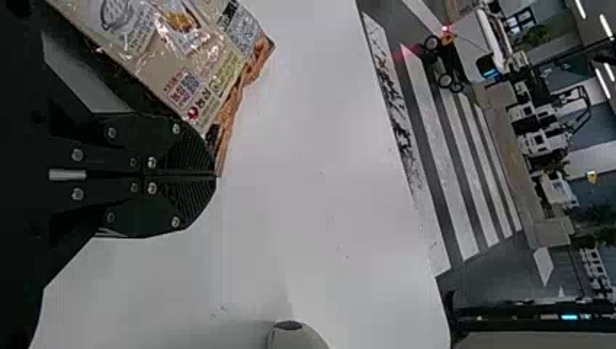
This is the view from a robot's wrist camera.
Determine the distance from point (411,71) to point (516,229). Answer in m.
3.33
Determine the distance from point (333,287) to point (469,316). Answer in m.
2.48
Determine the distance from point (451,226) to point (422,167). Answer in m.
0.61
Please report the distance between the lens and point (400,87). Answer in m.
2.88
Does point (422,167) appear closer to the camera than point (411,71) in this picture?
Yep
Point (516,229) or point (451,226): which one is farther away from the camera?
point (516,229)
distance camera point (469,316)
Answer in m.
2.31
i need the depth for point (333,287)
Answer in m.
0.32
